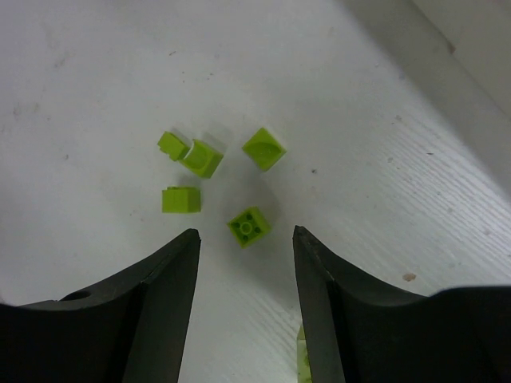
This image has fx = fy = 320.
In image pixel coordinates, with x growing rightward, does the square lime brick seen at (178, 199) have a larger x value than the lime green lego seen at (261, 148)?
no
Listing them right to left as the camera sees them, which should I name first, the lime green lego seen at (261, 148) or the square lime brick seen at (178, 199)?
the lime green lego
